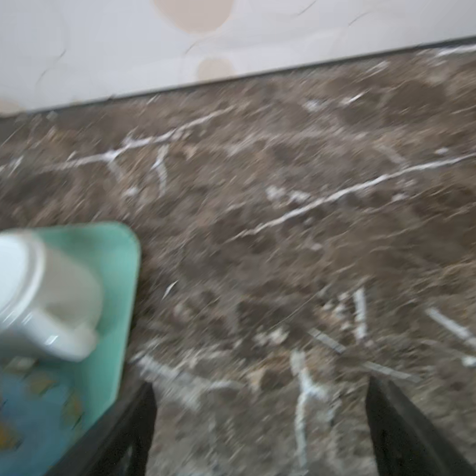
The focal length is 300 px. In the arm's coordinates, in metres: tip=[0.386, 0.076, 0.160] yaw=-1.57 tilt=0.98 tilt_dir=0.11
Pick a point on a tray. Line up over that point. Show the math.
Tray: at (104, 246)
Where the gripper would land: (294, 401)
Error right in the picture ≈ -0.189 m
Error up in the picture ≈ 0.129 m
Picture right, in the arm's axes = (cos(yaw), sin(yaw)) = (cos(-1.57), sin(-1.57)) = (0.001, -1.000)
Picture up, in the arm's axes = (-sin(yaw), cos(yaw)) = (1.000, 0.001)
Move = error right * picture right + error up * picture up = -0.189 * (0.001, -1.000) + 0.129 * (1.000, 0.001) = (0.129, 0.189) m
Goal = tip + move = (0.386, 0.076) + (0.129, 0.189) = (0.515, 0.265) m
Length of the move = sqrt(0.129^2 + 0.189^2) = 0.229 m
Lined up before the move (within 0.02 m)? 0.229 >= 0.02, so no
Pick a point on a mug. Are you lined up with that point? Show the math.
Mug: at (17, 300)
Where the gripper would land: (294, 401)
Error right in the picture ≈ -0.184 m
Error up in the picture ≈ 0.055 m
Picture right, in the arm's axes = (cos(yaw), sin(yaw)) = (cos(-1.57), sin(-1.57)) = (0.001, -1.000)
Picture up, in the arm's axes = (-sin(yaw), cos(yaw)) = (1.000, 0.001)
Move = error right * picture right + error up * picture up = -0.184 * (0.001, -1.000) + 0.055 * (1.000, 0.001) = (0.055, 0.184) m
Goal = tip + move = (0.386, 0.076) + (0.055, 0.184) = (0.441, 0.260) m
Length of the move = sqrt(0.055^2 + 0.184^2) = 0.192 m
Lined up (within 0.02 m)? 0.192 >= 0.02, so no
